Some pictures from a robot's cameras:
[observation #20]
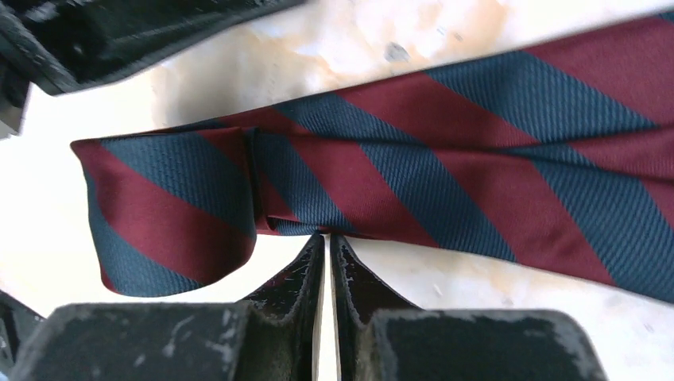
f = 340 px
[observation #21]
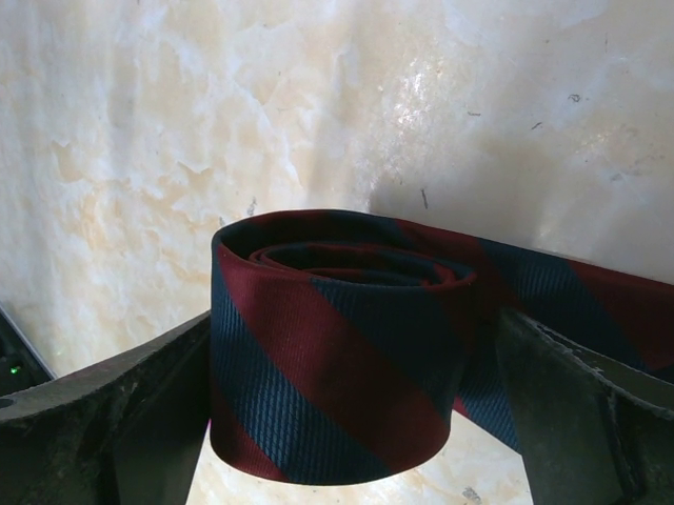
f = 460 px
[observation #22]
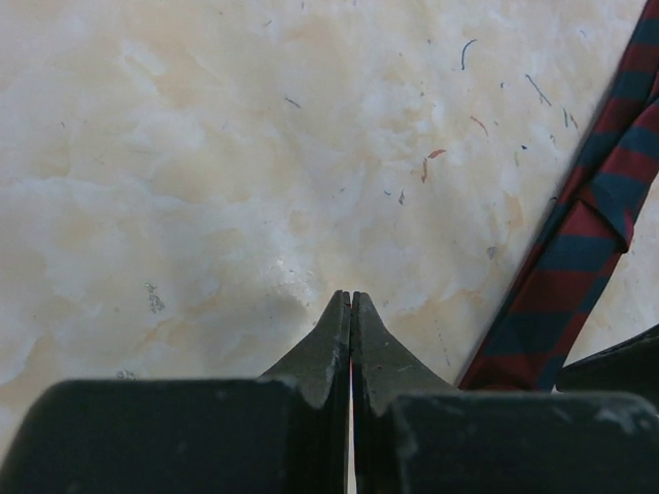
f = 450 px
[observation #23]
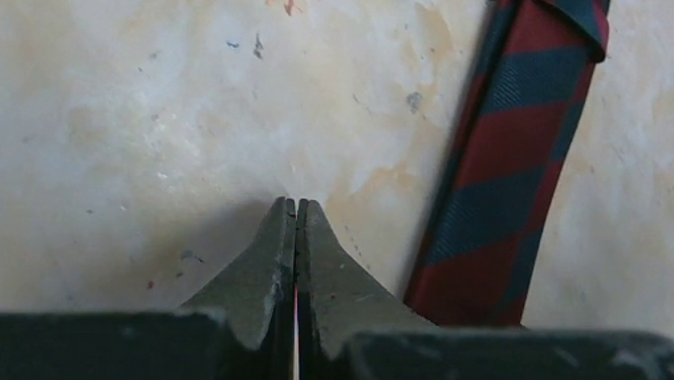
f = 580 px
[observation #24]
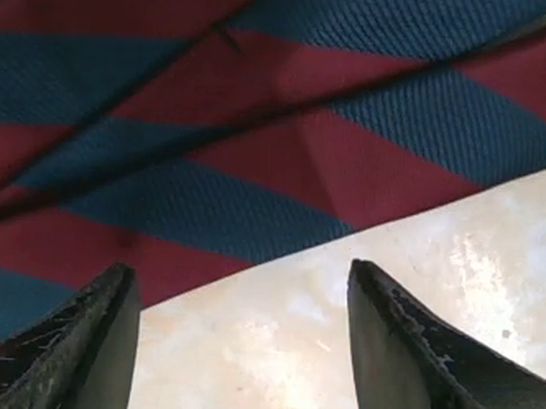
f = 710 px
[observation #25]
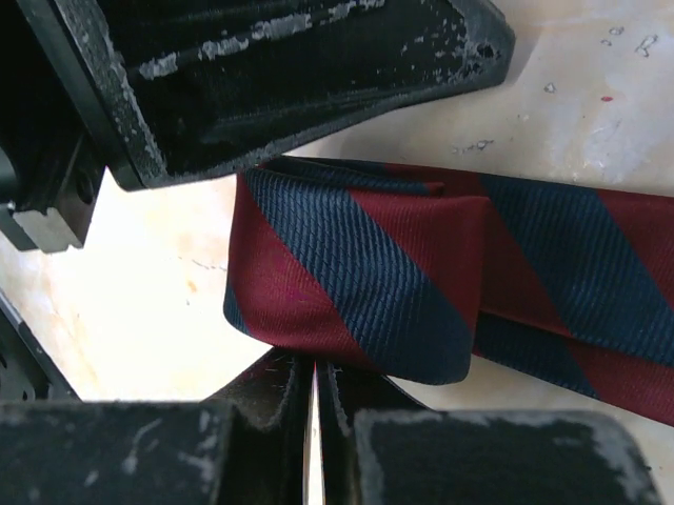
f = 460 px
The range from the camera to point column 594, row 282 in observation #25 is ten centimetres.
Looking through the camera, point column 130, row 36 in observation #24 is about fourteen centimetres away.
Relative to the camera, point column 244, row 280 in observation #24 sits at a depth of eighteen centimetres.
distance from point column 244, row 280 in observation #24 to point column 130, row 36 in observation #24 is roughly seven centimetres
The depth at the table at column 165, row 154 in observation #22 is sixteen centimetres.
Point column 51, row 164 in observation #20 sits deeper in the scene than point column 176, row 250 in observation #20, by eleven centimetres.
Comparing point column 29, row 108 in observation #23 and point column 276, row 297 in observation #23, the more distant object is point column 29, row 108 in observation #23.
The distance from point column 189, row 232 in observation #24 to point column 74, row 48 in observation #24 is five centimetres.
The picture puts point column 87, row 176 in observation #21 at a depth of thirty-one centimetres.
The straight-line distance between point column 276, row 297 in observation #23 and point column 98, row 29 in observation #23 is eight centimetres.
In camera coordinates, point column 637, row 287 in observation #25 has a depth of nine centimetres.
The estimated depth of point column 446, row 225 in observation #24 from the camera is eighteen centimetres.
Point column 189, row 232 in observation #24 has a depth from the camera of sixteen centimetres.
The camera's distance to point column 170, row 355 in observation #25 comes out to twenty-one centimetres.
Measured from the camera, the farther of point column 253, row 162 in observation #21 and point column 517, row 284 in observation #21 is point column 253, row 162 in observation #21.
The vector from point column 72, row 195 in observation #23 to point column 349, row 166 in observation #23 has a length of eight centimetres.
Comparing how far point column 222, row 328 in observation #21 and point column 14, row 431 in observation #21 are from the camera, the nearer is point column 14, row 431 in observation #21.
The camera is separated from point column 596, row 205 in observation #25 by nine centimetres.
